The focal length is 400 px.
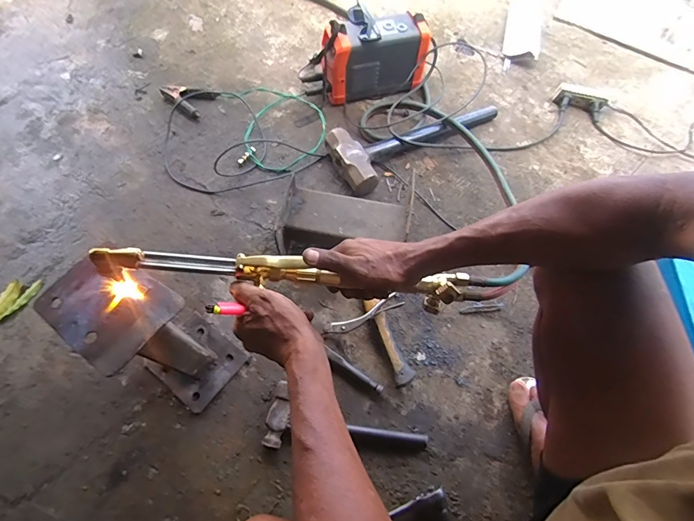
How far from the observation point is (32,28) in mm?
1109

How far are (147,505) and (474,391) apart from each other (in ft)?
1.824

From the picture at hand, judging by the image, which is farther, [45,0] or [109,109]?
[45,0]

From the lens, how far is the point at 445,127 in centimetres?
92.8

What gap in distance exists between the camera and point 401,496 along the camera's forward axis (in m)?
0.620

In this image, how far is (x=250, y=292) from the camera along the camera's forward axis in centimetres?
43.9

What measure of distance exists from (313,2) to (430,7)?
0.367m

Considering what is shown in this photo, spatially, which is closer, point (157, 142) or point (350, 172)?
point (350, 172)

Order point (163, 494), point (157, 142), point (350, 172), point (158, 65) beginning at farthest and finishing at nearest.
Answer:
point (158, 65)
point (157, 142)
point (350, 172)
point (163, 494)

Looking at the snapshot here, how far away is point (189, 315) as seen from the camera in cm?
76.1

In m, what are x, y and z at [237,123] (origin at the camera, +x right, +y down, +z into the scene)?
(-0.269, -0.335, 0.976)

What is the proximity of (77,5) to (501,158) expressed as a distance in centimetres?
126.6

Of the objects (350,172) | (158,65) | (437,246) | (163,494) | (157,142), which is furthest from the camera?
(158,65)

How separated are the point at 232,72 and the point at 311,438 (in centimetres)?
99.4

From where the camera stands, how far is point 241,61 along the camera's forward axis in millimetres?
1074

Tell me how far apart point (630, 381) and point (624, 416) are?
0.036 m

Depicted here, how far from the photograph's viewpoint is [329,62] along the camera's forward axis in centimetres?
93.7

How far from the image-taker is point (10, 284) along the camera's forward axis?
0.779 meters

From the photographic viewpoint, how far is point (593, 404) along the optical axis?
0.417 meters

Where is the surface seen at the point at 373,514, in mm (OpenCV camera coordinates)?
(22, 203, 320)

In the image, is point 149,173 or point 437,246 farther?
point 149,173

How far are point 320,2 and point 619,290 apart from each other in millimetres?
1173

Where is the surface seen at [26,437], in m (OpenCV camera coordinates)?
(-0.531, 0.293, 0.661)
